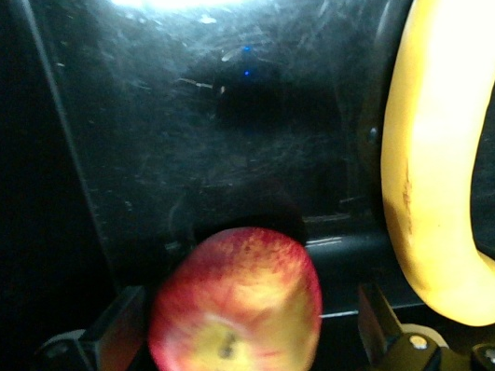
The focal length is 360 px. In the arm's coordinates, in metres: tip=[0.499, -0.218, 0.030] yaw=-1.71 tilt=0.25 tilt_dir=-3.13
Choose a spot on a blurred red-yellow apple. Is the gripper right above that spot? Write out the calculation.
Blurred red-yellow apple: at (238, 300)
Where the gripper would land: (254, 292)
Error right in the image ≈ -0.005 m
Error up in the image ≈ 0.015 m, after correcting for the viewing angle (in raw pixels, the point is below the landing spot)
Image right, in the arm's axes = (cos(yaw), sin(yaw)) = (cos(-1.71), sin(-1.71)) = (-0.139, -0.990)
Image up, in the arm's axes = (-sin(yaw), cos(yaw)) = (0.990, -0.139)
Move = error right · image right + error up · image up = -0.005 · (-0.139, -0.990) + 0.015 · (0.990, -0.139) = (0.016, 0.003) m
Goal = tip + move = (0.499, -0.218) + (0.016, 0.003) = (0.515, -0.215) m
Distance to move = √(0.016² + 0.003²) = 0.016 m
Lined up (within 0.02 m)? 0.016 < 0.02, so yes
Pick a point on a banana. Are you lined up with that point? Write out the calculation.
Banana: at (443, 144)
Where the gripper would land: (254, 292)
Error right in the image ≈ 0.083 m
Error up in the image ≈ 0.066 m
Image right, in the arm's axes = (cos(yaw), sin(yaw)) = (cos(-1.71), sin(-1.71)) = (-0.139, -0.990)
Image up, in the arm's axes = (-sin(yaw), cos(yaw)) = (0.990, -0.139)
Move = error right · image right + error up · image up = 0.083 · (-0.139, -0.990) + 0.066 · (0.990, -0.139) = (0.054, -0.091) m
Goal = tip + move = (0.499, -0.218) + (0.054, -0.091) = (0.553, -0.309) m
Distance to move = √(0.054² + (-0.091)²) = 0.106 m
Lined up (within 0.02 m)? 0.106 ≥ 0.02, so no
